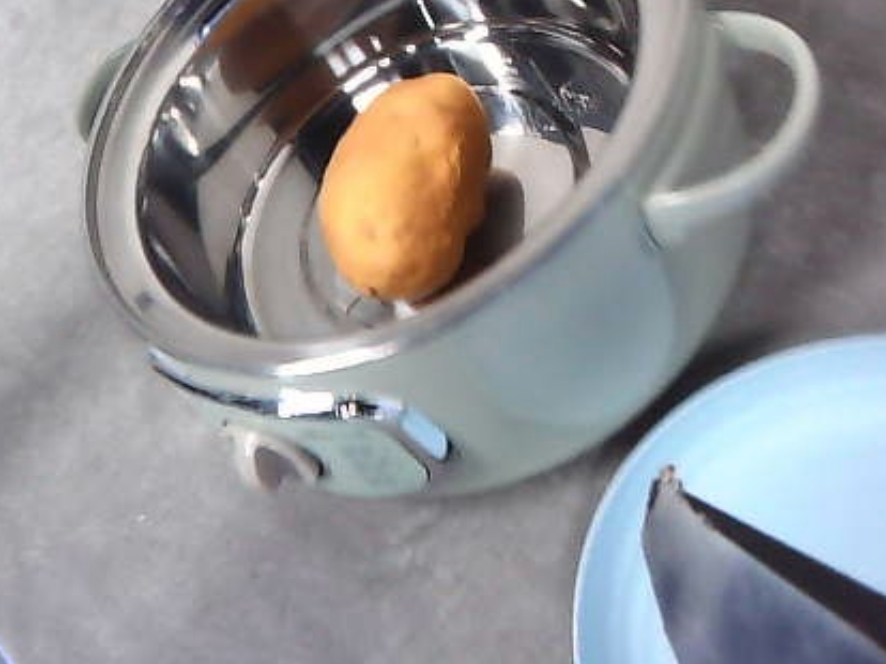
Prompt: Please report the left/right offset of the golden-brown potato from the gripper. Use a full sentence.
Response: For the fingers to line up with the golden-brown potato, the hand should shift 3.6 cm right.

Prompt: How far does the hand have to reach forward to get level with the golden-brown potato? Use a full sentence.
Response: Only counting the approach direction, the golden-brown potato is forward of the fingertip plane by 23.9 cm.

